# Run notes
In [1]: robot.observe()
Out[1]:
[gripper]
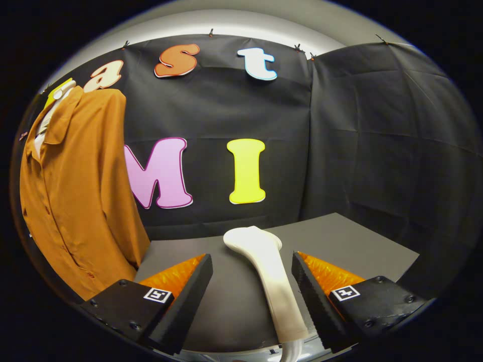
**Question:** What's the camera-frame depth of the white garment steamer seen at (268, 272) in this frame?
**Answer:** Approximately 19.2 cm

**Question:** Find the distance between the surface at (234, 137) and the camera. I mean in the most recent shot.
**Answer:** Approximately 69.9 cm

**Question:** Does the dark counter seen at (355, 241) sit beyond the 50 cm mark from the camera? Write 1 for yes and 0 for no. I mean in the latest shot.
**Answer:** 0

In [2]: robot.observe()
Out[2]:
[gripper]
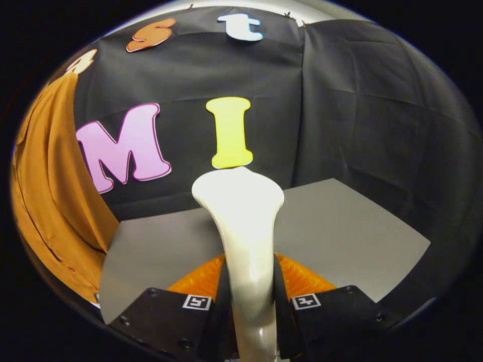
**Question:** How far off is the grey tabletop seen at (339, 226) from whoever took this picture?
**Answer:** Approximately 23.5 cm

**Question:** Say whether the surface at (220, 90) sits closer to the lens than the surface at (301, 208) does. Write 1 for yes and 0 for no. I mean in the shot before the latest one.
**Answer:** 1

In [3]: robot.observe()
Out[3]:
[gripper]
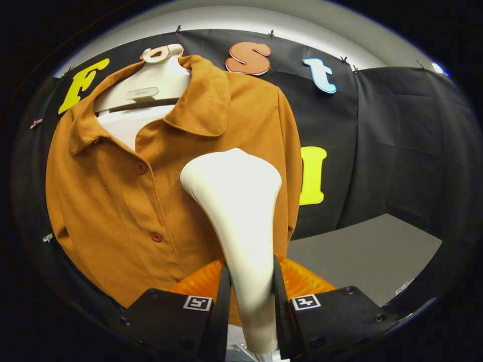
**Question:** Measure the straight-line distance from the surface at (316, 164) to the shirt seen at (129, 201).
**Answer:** Approximately 78.0 cm

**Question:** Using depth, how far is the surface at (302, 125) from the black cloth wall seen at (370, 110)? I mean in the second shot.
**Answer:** Approximately 34.3 cm

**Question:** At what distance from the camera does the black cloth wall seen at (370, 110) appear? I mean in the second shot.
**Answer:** Approximately 46.2 cm

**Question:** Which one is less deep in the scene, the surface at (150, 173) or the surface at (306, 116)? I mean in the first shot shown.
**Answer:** The surface at (150, 173)

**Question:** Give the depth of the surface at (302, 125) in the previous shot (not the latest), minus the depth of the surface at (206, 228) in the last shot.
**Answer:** 51.8 cm

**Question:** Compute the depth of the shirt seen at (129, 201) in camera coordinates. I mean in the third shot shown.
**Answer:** Approximately 16.8 cm

